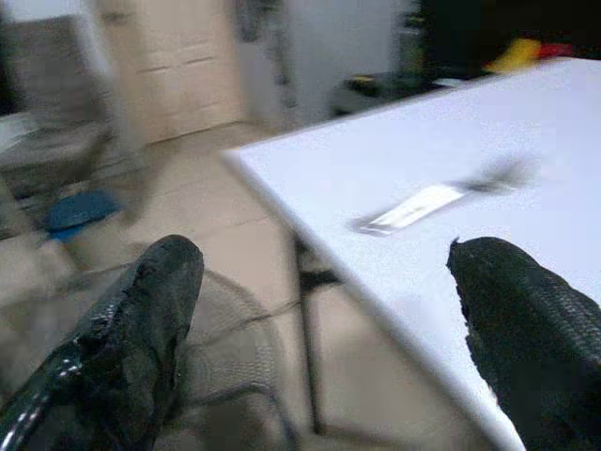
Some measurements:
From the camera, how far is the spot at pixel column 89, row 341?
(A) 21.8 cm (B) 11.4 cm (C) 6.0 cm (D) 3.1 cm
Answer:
(C)
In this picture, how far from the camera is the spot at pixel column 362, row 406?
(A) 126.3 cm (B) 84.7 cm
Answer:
(B)
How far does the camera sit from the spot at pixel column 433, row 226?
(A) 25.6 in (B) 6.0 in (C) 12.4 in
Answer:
(C)
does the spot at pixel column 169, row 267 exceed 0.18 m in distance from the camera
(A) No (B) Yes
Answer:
(A)
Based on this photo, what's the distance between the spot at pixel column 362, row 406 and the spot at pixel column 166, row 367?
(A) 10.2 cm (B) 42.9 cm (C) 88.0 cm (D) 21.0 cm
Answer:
(C)
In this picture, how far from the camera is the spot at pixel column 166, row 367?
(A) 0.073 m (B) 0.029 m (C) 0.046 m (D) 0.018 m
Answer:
(A)
